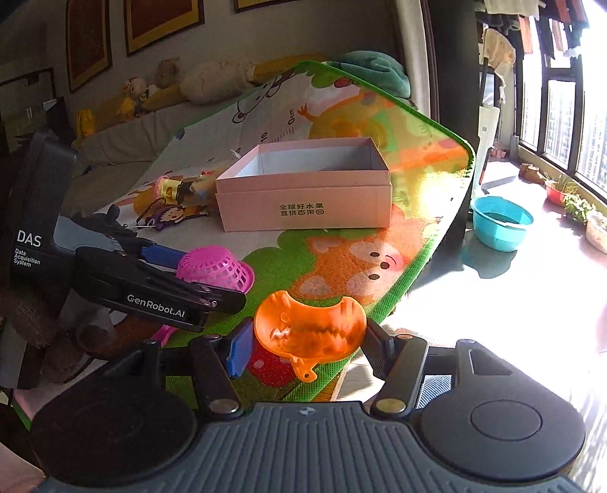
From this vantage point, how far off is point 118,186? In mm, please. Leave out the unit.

1035

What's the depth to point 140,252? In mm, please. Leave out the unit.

228

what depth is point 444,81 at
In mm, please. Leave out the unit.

872

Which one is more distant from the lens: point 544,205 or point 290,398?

point 544,205

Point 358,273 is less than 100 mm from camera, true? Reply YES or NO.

NO

